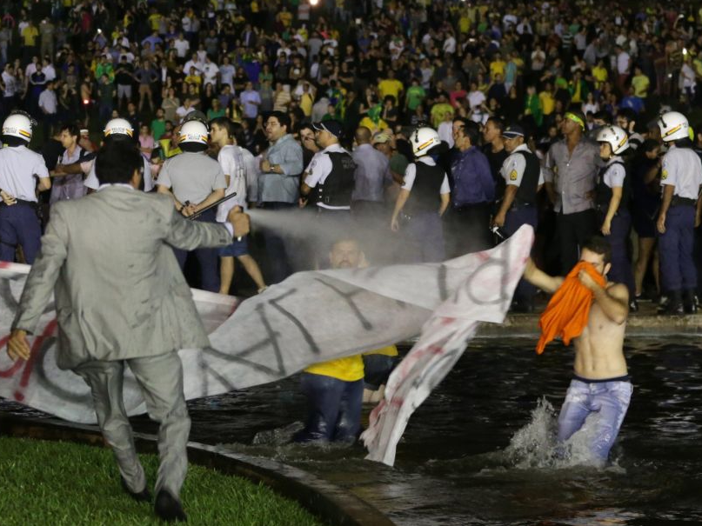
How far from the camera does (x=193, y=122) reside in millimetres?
13916

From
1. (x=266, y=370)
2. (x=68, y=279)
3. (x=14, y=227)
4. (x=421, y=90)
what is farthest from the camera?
(x=421, y=90)

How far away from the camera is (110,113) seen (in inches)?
1183

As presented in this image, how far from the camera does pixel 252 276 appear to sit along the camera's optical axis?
1432 centimetres

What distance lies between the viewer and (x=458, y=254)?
1536 centimetres

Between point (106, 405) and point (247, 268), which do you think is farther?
point (247, 268)

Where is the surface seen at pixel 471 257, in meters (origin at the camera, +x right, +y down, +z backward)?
(0.68, -0.03, -8.51)

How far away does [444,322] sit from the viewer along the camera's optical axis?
27.5 ft

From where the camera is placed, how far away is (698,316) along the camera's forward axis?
14330 millimetres

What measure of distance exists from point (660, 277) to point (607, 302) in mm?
7082

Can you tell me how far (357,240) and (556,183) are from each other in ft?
6.77

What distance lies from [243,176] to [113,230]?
8068 mm

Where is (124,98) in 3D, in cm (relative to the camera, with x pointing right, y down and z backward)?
(-445, -324, -2997)

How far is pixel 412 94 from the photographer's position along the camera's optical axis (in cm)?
2712

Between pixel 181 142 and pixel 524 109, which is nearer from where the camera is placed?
pixel 181 142

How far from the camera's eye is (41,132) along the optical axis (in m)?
30.6

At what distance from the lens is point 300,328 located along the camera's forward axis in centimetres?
864

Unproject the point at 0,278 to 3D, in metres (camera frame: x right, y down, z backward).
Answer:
(-2.20, 0.10, -9.54)

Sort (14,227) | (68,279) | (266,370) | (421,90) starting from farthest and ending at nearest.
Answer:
(421,90) > (14,227) > (266,370) > (68,279)

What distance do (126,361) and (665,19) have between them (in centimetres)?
3139

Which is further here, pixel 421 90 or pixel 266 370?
pixel 421 90

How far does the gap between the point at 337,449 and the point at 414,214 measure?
6353 millimetres

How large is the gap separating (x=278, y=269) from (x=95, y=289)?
885cm
